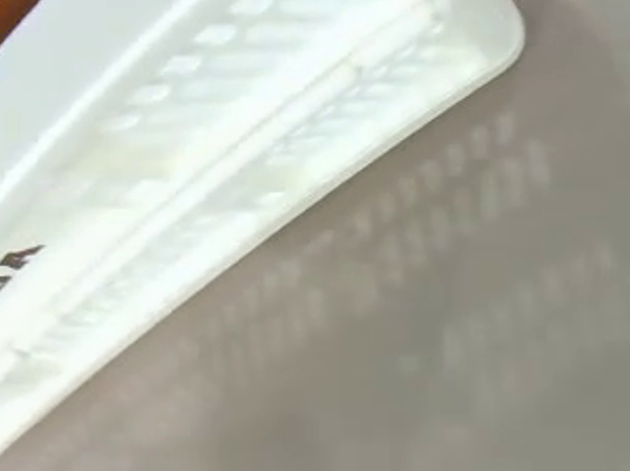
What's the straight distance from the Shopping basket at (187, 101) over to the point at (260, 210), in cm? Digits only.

10.5

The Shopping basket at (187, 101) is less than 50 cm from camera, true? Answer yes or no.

Yes.

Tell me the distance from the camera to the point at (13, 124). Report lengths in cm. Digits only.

14.0

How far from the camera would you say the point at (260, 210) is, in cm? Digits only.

29.0

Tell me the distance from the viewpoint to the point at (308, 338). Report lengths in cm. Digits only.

31.2

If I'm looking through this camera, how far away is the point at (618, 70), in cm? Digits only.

26.1

